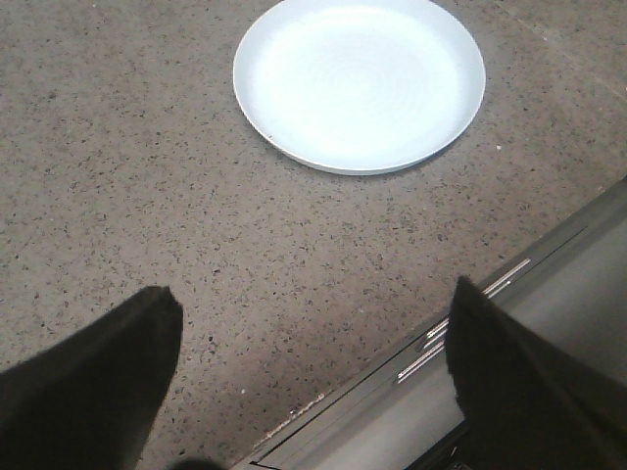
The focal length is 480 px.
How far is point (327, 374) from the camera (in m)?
0.27
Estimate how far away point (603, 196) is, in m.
0.32
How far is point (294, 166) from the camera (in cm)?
33.6
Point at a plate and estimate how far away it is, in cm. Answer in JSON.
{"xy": [358, 87], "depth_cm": 36.5}
